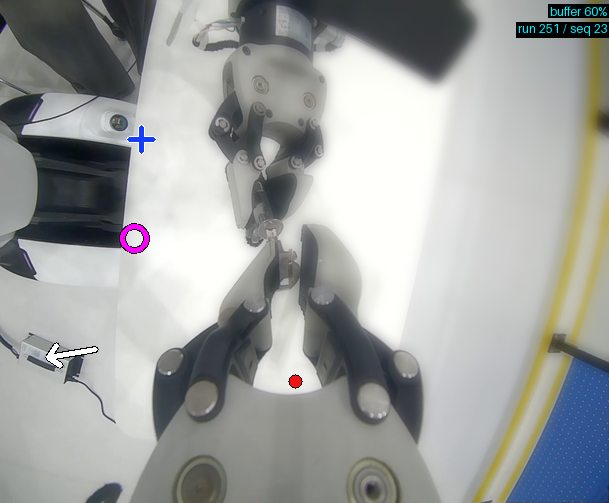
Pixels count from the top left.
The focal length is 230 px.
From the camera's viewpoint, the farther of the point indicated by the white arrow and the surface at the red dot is the point indicated by the white arrow.
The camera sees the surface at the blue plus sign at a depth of 16 inches.
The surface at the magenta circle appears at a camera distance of 17 inches.
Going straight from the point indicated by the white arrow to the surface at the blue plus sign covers 49 inches.
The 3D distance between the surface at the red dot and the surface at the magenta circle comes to 17 inches.
